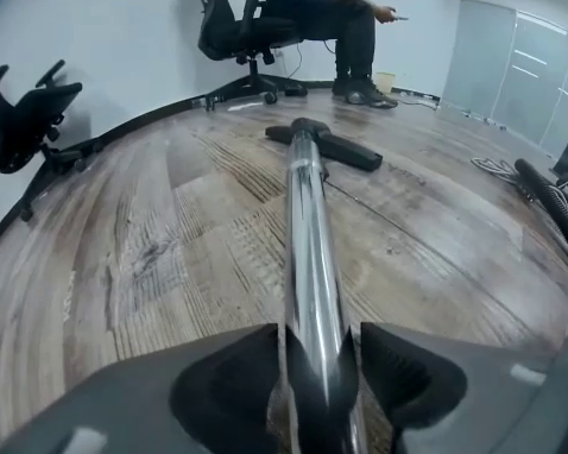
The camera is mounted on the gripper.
| closest to lens, the tube located at 309,240 or point 243,180 | The tube located at 309,240 |
| point 458,311 depth value | 9.5 cm |
| distance camera to point 321,290 | 9.0 cm |
| point 460,169 compared to point 466,202, nearer | Point 466,202 |
| depth reading for point 302,159 | 15.8 cm |
